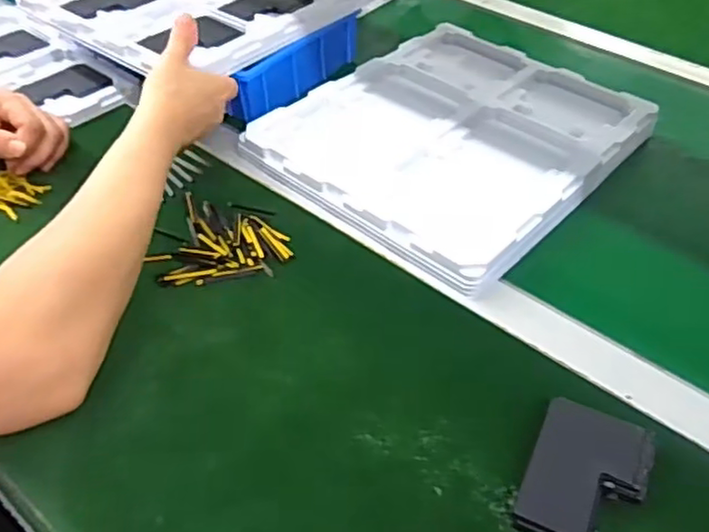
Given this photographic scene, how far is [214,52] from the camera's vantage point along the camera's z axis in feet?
2.045

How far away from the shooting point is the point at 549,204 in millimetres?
535

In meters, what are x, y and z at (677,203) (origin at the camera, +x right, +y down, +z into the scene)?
(0.306, -0.060, 0.591)

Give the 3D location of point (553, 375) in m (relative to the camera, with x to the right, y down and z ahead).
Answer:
(0.140, 0.077, 0.443)

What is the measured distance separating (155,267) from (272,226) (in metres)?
0.101

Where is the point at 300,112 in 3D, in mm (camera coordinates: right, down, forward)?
(-51, -149, 640)

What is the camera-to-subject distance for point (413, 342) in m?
0.468

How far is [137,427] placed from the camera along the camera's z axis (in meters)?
0.417

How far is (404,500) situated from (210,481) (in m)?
0.118

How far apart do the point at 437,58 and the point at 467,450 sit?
0.463 m

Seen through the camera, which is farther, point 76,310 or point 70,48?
point 70,48

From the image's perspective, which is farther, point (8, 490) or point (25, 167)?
point (25, 167)

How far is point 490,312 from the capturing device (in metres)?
0.489

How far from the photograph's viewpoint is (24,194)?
587 millimetres

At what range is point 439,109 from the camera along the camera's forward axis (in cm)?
64.7

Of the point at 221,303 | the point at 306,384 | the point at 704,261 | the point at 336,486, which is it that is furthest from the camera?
the point at 704,261

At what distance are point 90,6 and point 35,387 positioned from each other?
461 mm

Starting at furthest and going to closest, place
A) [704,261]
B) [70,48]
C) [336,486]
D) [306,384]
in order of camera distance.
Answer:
[70,48] → [704,261] → [306,384] → [336,486]

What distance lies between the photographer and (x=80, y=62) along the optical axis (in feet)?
2.464

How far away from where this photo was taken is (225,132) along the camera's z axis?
64.6cm

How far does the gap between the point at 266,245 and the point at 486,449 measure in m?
0.244

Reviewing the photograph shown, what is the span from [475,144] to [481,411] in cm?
27.6

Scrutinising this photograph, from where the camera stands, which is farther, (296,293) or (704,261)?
(704,261)
